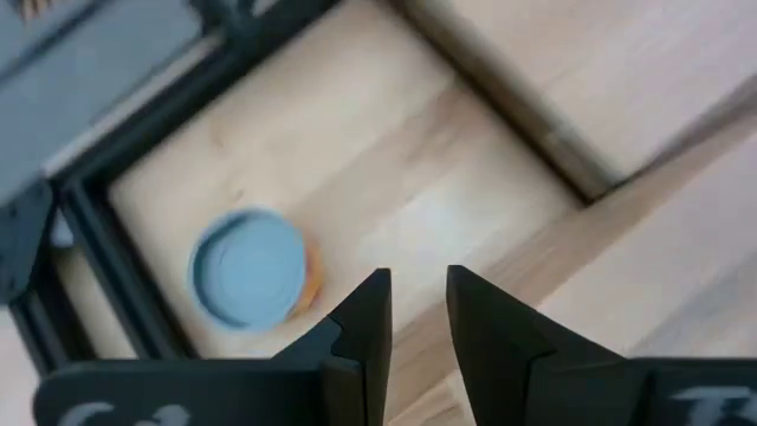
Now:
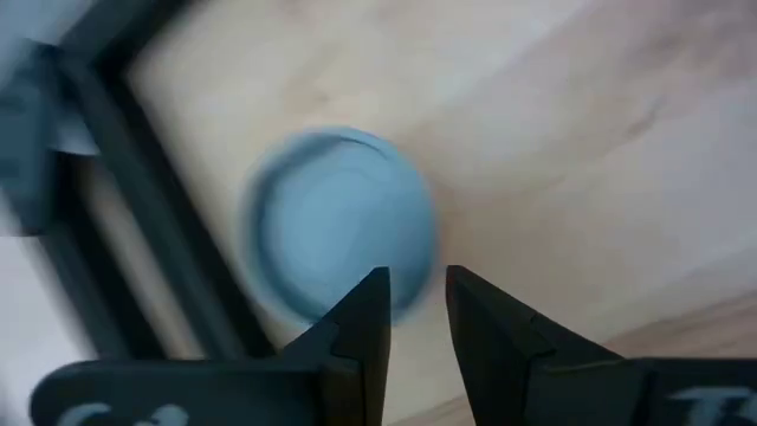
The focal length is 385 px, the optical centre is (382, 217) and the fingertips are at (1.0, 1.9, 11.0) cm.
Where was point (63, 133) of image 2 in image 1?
[52, 234]
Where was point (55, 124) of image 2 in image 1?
[47, 228]
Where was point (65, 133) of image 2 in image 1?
[54, 234]
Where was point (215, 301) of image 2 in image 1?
[164, 331]
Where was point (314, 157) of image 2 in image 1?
[234, 229]
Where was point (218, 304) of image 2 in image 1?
[165, 333]
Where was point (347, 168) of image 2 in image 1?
[256, 233]
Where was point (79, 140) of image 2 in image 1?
[64, 238]
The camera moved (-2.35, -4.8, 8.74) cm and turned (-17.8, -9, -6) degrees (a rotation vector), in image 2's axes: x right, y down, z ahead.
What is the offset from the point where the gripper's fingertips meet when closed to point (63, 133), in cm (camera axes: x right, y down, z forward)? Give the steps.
In image 1: (52, 234)
Lens distortion: small
Corrected for the turn = (52, 234) rotated by (17.8, 9, 6) degrees = (139, 87)
Shift in x = 139 − 63 = 76 px
Pixels from centre = 139 − 382 = -243 px
Depth = (focal length × move right − pixels from centre × move ahead) ÷ shift = (385 × (-2.35) − (-243) × 8.74) ÷ 76 = (-904.75 − (-2123.82)) ÷ 76 = 1219.07 ÷ 76 = 16.0 cm
Right of the camera ≈ -13.5 cm
Down from the camera ≈ -3.6 cm
Offset = (right, down, depth) − fingertips = (-13.5, -3.6, 16.0) − (1.0, 1.9, 11.0) = (-14.5, -5.5, 5.0) cm
Would closing now pinch that exact spot? no
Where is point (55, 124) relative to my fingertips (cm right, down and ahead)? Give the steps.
In image 1: (47, 228)
Lens distortion: small
Corrected for the turn = (47, 228) rotated by (17.8, 9, 6) degrees = (134, 81)
Shift in x = 134 − 55 = 79 px
Pixels from centre = 134 − 382 = -248 px
Depth = (focal length × move right − pixels from centre × move ahead) ÷ shift = (385 × (-2.35) − (-248) × 8.74) ÷ 79 = (-904.75 − (-2167.52)) ÷ 79 = 1262.77 ÷ 79 = 16.0 cm
Right of the camera ≈ -13.8 cm
Down from the camera ≈ -3.9 cm
Offset = (right, down, depth) − fingertips = (-13.8, -3.9, 16.0) − (1.0, 1.9, 11.0) = (-14.8, -5.8, 5.0) cm
Would closing now pinch that exact spot? no
